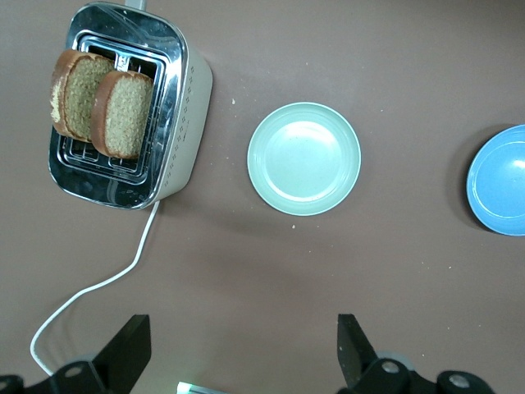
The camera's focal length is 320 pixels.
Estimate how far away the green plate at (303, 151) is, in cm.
56.3
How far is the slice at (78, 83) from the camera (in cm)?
37.2
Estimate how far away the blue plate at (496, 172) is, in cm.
57.3
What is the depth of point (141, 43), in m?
0.380
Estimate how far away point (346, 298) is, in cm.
62.3
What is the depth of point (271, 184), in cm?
57.9
